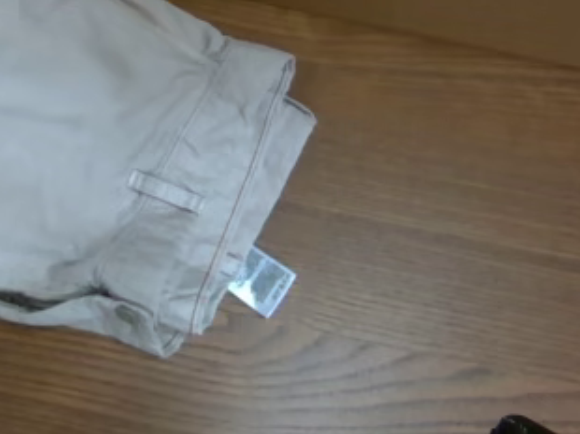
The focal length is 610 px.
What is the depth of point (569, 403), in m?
0.418
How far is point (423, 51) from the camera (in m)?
0.491
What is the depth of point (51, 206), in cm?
39.1
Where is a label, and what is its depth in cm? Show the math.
Position in the image: (262, 281)
Edge pixels: (247, 305), (276, 259)
Size in pixels = sqrt((276 - 247)**2 + (305 - 259)**2) = 54 px
True size ~ 3.8 cm
Distance from the camera = focal length * true size / size in pixels = 610 * 3.8 / 54 = 42.9 cm
